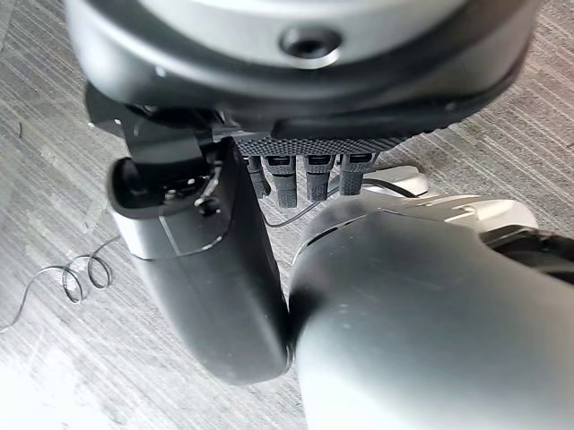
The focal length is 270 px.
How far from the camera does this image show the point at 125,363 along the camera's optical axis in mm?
815

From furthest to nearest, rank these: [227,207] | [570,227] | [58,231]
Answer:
[58,231]
[570,227]
[227,207]

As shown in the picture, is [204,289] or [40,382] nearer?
[204,289]

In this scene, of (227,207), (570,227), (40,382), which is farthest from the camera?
(40,382)

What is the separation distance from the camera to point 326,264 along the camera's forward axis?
0.094 meters

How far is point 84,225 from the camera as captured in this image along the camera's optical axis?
2.498 ft

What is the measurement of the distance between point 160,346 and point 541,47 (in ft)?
3.553

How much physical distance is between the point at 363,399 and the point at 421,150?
556 millimetres

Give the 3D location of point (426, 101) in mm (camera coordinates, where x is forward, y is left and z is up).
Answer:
(53, -27, 24)

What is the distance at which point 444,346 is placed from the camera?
6.0cm

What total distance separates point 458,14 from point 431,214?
0.079 m

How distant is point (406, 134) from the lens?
0.066 m

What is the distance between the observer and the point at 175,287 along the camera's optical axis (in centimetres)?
6.4

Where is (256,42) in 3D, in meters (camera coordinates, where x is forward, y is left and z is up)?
(0.039, 0.004, 0.026)

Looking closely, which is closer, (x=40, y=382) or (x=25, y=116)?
(x=25, y=116)

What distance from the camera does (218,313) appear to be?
0.231ft

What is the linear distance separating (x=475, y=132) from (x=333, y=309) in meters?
0.577

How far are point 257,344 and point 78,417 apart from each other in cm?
126.4

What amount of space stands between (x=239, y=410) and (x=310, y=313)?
827 mm

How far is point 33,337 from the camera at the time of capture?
2.957 feet

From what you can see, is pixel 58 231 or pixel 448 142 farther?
pixel 58 231

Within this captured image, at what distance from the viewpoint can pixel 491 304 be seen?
0.062 meters

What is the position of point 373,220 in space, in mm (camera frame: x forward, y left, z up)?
(104, -34, 1)
